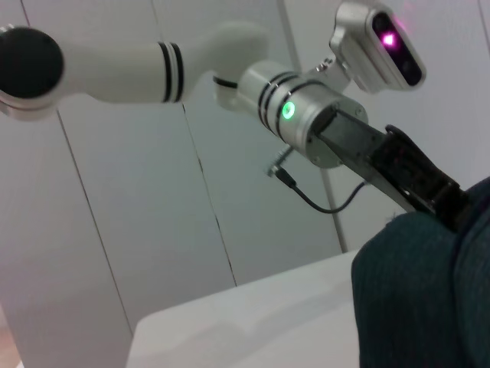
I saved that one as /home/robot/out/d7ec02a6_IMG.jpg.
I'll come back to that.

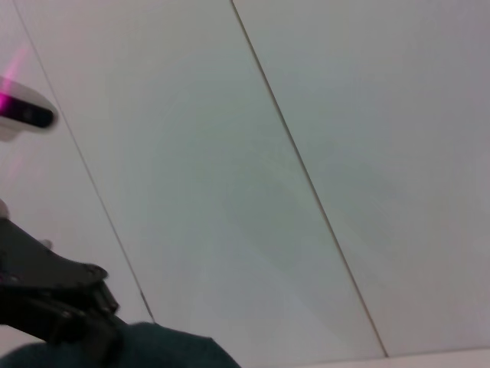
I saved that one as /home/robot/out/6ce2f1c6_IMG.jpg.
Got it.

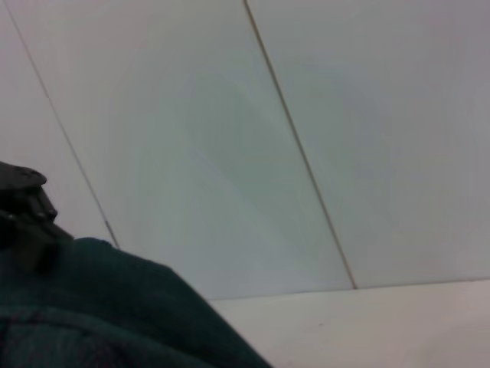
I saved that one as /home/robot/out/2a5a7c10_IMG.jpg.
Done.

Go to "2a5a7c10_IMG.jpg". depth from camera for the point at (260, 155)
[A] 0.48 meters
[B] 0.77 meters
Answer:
[A] 0.48 meters
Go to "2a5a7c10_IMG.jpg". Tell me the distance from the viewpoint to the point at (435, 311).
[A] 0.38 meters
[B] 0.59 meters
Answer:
[A] 0.38 meters
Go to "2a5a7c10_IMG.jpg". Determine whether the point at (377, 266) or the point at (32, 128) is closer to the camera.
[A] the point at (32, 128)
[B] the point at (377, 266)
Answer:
[B] the point at (377, 266)
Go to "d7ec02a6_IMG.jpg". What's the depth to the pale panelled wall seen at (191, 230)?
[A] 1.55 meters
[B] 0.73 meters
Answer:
[A] 1.55 meters
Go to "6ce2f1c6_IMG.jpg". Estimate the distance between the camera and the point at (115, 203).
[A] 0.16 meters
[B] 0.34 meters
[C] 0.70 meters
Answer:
[C] 0.70 meters
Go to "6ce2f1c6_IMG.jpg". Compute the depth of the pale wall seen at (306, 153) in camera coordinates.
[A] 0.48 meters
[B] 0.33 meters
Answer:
[A] 0.48 meters
